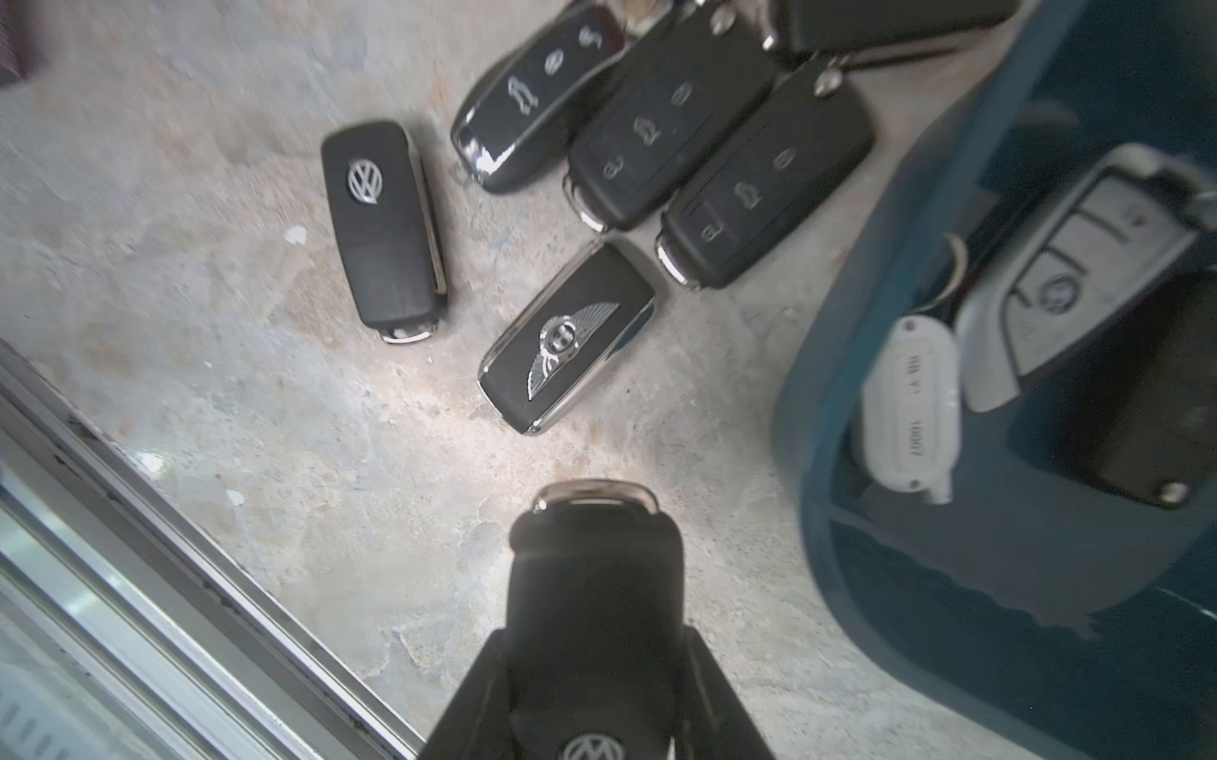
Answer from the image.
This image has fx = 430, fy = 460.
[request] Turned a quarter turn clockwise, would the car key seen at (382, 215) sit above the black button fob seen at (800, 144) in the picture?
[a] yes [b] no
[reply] a
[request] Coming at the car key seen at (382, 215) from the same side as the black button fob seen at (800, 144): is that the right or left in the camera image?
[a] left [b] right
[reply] b
